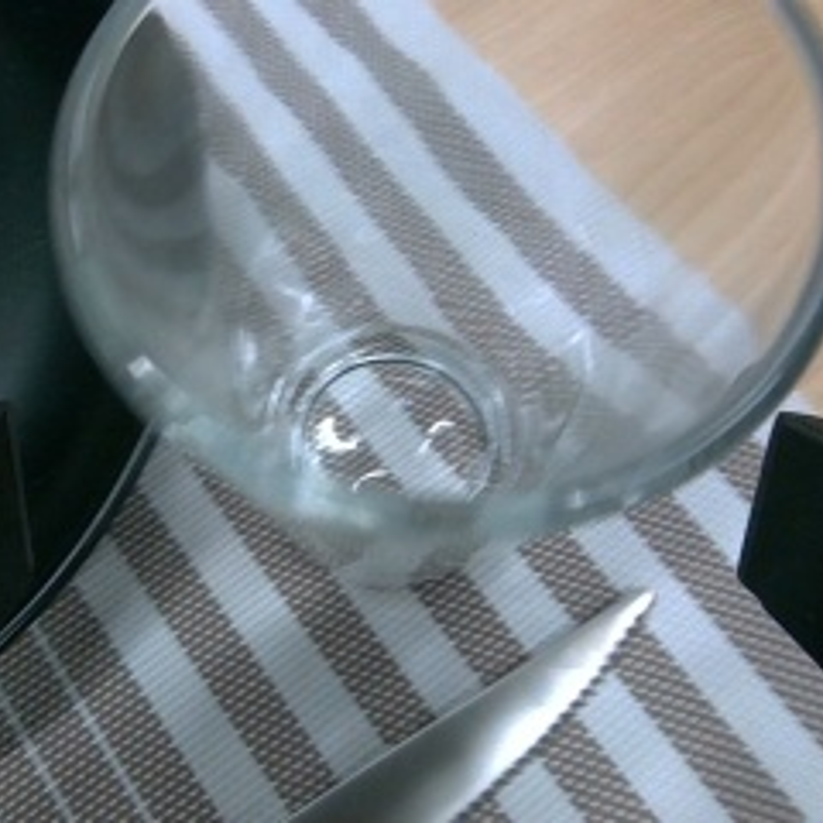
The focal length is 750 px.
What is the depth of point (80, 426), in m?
0.148
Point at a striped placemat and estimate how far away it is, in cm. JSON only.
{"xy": [217, 677], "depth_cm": 15.3}
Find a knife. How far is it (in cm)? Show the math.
Position in the image: (444, 766)
Edges: (470, 702), (513, 764)
Size in pixels = √((513 − 470)² + (764 − 702)²) = 75 px
Real size ≈ 1.4 cm
Distance = focal length × real size / size in pixels = 750 × 1.4 / 75 = 14.0 cm
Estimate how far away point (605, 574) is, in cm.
15.5
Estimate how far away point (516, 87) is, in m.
0.159
